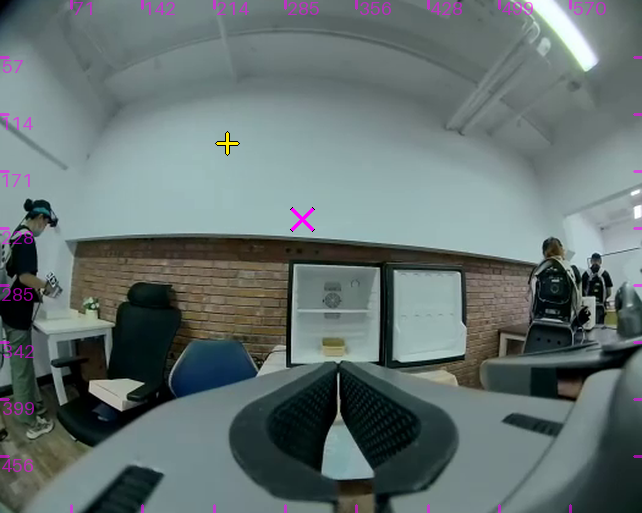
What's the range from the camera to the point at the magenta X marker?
Roughly 116.4 centimetres

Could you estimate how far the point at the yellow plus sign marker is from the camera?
Roughly 124.4 centimetres

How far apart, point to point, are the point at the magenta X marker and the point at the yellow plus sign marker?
Roughly 88.6 centimetres

